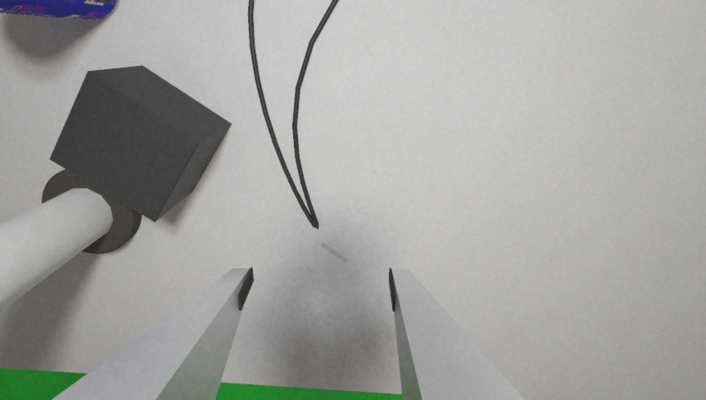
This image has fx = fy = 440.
Prompt: Compare the depth of the box @ (138, 138) and the surface at (644, 286); which is closer to the camera?
Response: box @ (138, 138)

Prompt: nearer the camera? the surface at (393, 47) or the surface at (330, 353)
Response: surface at (393, 47)

Prompt: How far away from the viewer does the surface at (288, 156) sit? I need it in cm. A rough figure will do. Leave out the unit.
Response: 42

Prompt: How far back from the lens is the surface at (220, 45)? I need it in cm. A rough figure will do. Leave out the unit.
Response: 39

Prompt: Give the depth of the surface at (598, 167) relative to the camera. I need it in cm. A rough figure will do. Leave out the unit.
Response: 41

